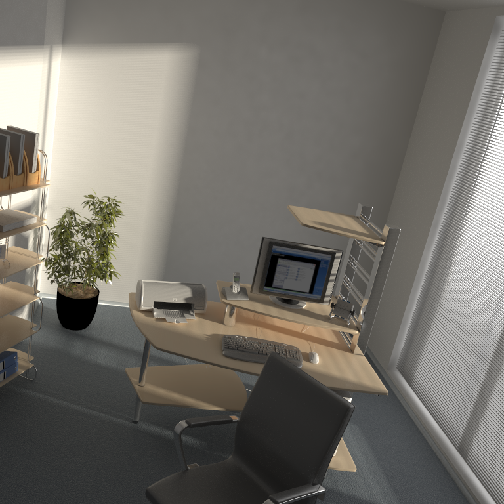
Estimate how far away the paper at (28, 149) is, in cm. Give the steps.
Endpoints: (9, 125), (34, 172)
Physical size ≈ 31.2 cm
Apparent size = √((34 − 9)² + (172 − 125)²) = 53 px
Focal length ≈ 580 px
Distance = focal length × physical size / apparent size = 580 × 31.2 / 53 = 341.4 cm
